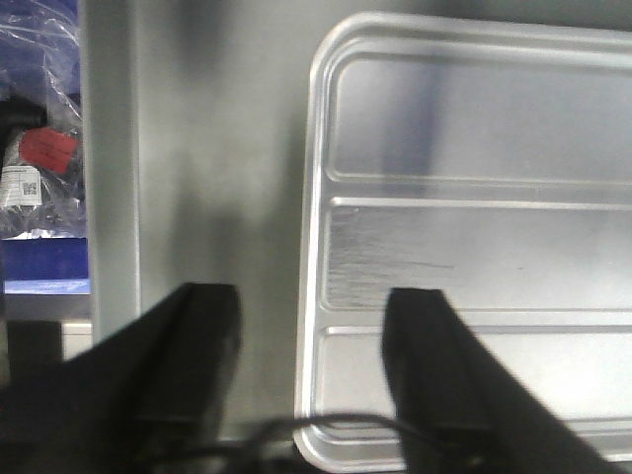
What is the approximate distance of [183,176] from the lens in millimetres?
161

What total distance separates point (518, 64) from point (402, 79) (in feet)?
0.127

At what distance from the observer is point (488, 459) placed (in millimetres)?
67

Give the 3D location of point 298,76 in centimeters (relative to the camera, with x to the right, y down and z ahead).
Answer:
(-0.2, -4.5, 15.9)

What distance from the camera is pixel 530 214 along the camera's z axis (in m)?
0.170

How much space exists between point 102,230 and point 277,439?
105 mm

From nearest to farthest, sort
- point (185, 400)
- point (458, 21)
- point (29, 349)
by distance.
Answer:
point (185, 400) < point (458, 21) < point (29, 349)

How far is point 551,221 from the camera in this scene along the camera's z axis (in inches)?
6.77

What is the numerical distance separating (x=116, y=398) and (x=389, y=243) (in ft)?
0.372

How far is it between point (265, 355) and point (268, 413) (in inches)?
0.91

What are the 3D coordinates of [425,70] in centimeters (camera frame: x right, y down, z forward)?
(3.8, -4.6, 15.6)

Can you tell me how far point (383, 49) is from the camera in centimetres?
15.4

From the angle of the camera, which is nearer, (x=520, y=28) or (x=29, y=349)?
(x=520, y=28)

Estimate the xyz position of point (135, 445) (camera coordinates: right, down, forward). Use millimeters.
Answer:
(-24, 33, 70)

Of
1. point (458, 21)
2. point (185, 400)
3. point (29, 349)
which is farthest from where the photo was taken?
point (29, 349)

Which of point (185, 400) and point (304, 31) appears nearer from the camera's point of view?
point (185, 400)

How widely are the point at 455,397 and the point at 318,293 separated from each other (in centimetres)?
9.2

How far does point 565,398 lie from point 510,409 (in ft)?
0.450

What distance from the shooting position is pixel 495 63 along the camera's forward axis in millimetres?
159

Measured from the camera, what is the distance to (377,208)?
0.163 m

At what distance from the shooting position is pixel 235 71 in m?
0.157

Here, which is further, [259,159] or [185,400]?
[259,159]

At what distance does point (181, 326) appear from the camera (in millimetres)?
93
